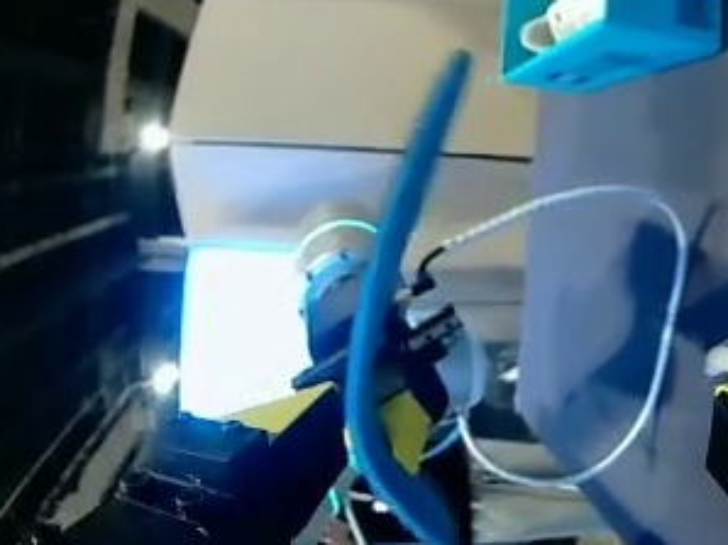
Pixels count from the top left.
What is the distance between the camera and pixel column 506, row 177? Roughly is fine.
Answer:
1.9 metres
How far does the camera sit from pixel column 182, row 179? Roughly is fine.
Answer:
2.0 metres
Can you measure pixel column 702, row 441 to pixel column 506, row 177? Roughly is fine.
Answer:
1.6 metres
